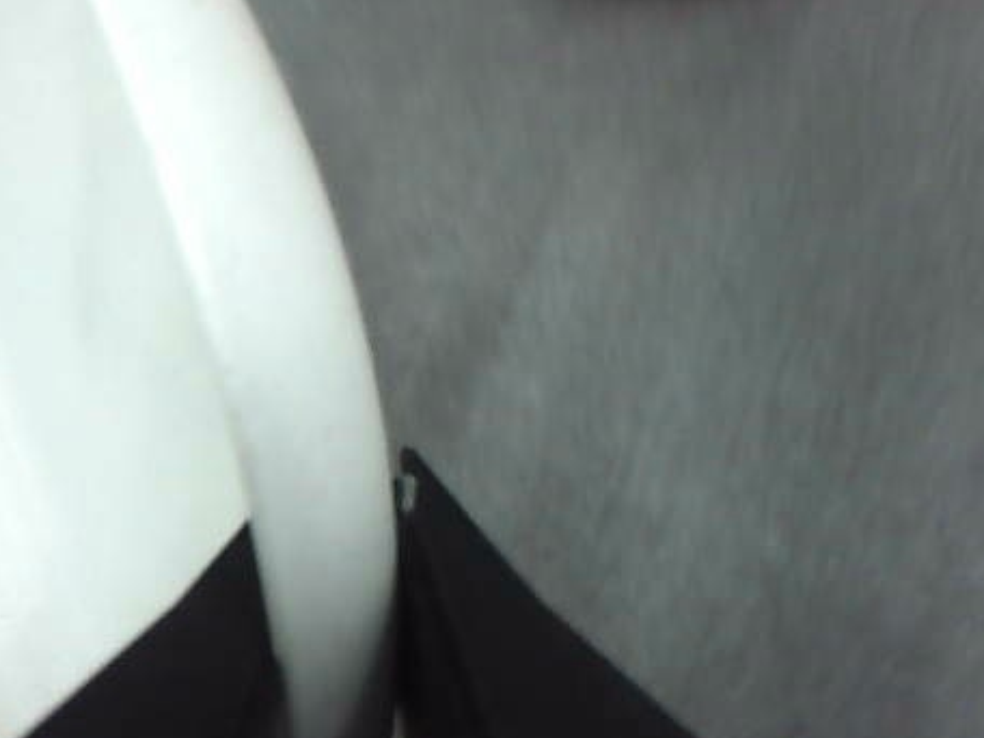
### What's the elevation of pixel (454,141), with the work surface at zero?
0 cm.

